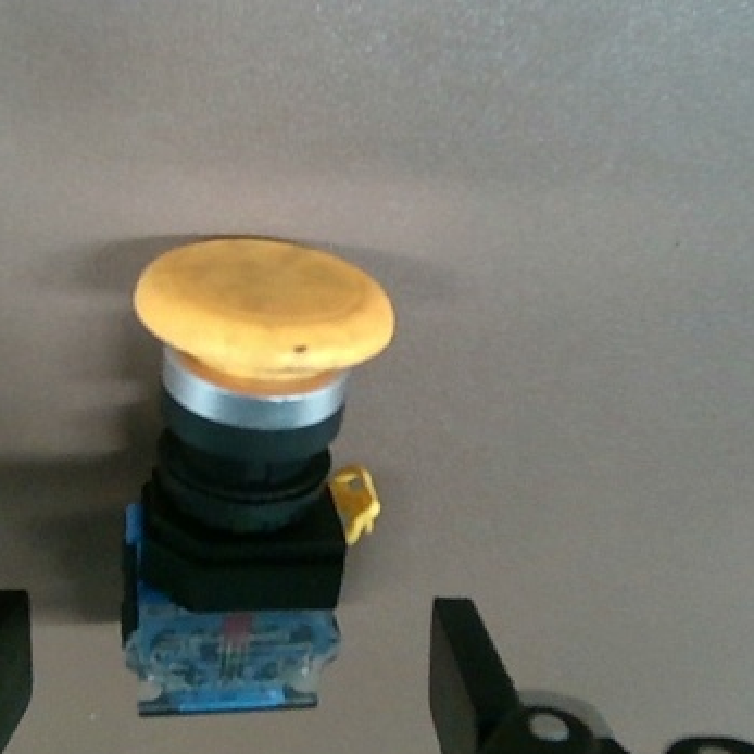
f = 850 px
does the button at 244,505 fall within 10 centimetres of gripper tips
yep

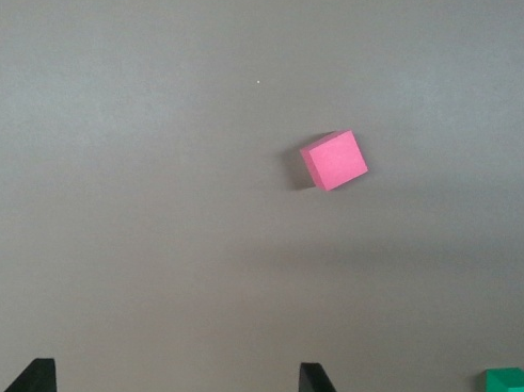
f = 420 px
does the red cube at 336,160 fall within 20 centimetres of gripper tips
nope

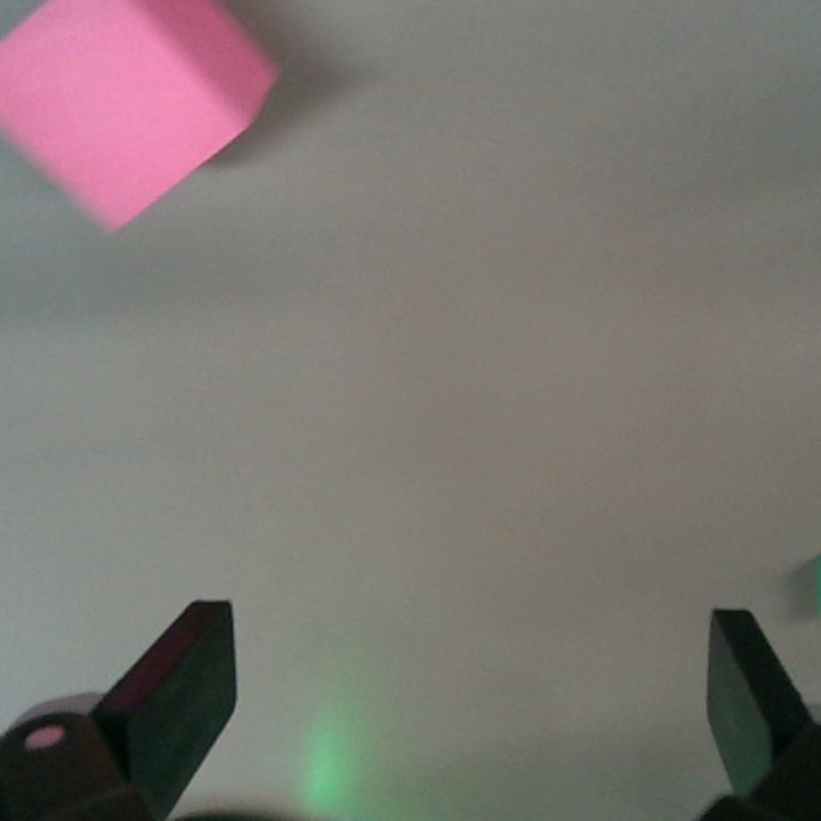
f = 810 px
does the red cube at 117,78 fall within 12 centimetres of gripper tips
nope

